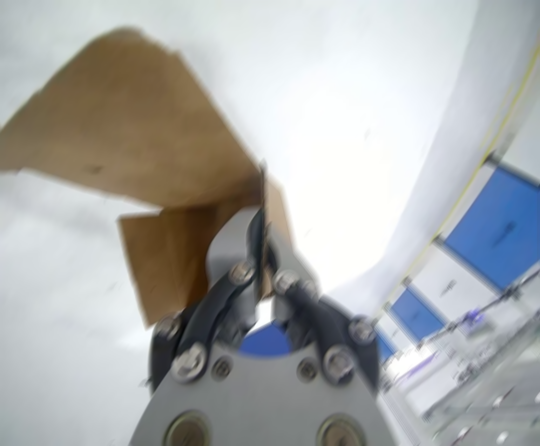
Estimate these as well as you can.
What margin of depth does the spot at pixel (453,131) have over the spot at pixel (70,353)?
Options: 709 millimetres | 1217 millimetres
1217 millimetres

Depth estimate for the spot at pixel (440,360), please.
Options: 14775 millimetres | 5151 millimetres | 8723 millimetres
5151 millimetres

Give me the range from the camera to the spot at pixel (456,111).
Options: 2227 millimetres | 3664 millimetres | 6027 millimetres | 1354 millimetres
1354 millimetres

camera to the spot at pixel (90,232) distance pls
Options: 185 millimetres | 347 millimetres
185 millimetres

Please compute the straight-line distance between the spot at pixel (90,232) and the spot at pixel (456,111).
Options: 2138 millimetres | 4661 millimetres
2138 millimetres

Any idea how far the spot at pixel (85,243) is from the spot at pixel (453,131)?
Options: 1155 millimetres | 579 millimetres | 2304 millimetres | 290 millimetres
2304 millimetres

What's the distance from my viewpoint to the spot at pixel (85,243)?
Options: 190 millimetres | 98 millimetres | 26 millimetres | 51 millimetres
190 millimetres

